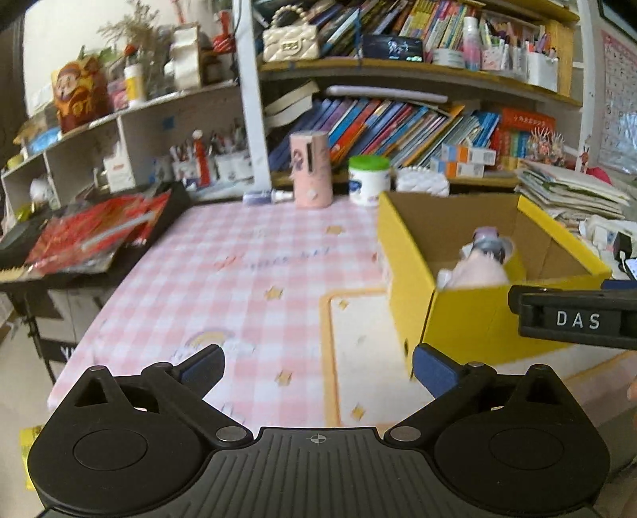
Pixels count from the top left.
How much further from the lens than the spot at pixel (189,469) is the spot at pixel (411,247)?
by 21.3 cm
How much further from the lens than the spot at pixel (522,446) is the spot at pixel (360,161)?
by 54.6 cm
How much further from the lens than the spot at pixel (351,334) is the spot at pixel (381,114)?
by 32.6 cm
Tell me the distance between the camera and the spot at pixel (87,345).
I'd say 32.4 cm.
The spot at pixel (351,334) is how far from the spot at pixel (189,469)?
Close to 29.7 cm.
